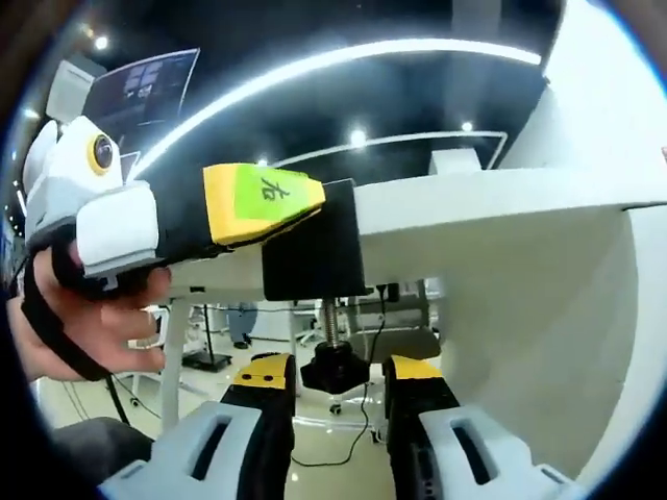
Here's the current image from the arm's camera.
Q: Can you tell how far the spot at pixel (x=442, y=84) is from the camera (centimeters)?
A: Depth: 199.9 cm.
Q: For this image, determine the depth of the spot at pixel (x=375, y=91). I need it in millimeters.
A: Looks like 2186 mm.
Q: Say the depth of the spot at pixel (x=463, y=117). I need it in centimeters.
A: Its depth is about 252.2 cm.
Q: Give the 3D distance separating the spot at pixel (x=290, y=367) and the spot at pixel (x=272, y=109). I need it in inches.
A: Around 117.9 in.
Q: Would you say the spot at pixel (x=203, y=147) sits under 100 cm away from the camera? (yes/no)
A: No
